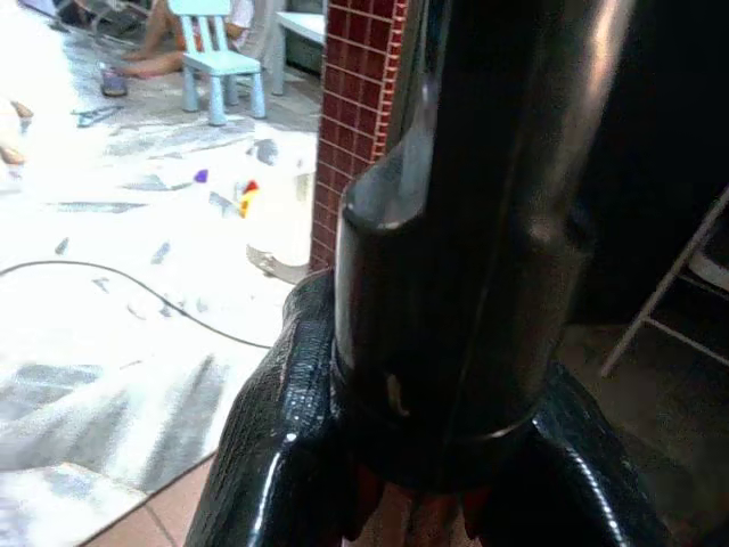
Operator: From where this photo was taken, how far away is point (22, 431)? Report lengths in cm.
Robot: ~90.8 cm
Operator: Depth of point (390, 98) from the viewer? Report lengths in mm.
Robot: ~825 mm
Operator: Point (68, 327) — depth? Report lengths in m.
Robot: ~1.113 m
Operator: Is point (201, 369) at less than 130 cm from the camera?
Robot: yes
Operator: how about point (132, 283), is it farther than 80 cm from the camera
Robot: yes
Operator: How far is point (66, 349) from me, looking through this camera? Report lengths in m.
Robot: ~1.066 m
